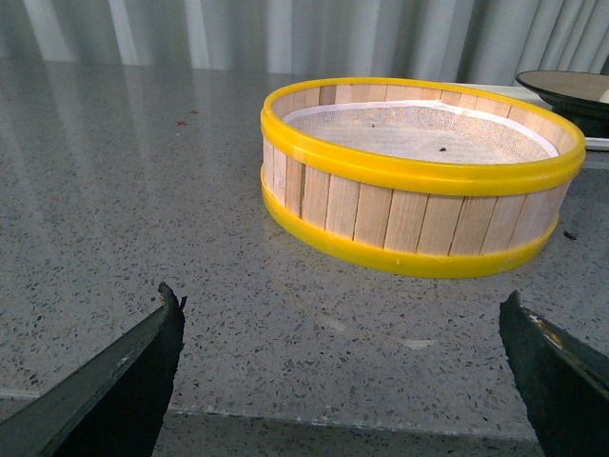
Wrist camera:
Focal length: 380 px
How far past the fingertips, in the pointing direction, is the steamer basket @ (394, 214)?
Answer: 10 centimetres.
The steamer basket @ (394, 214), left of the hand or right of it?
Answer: Right.
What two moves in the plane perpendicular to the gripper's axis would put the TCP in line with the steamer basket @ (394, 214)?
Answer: 4 centimetres to the right, 2 centimetres down.
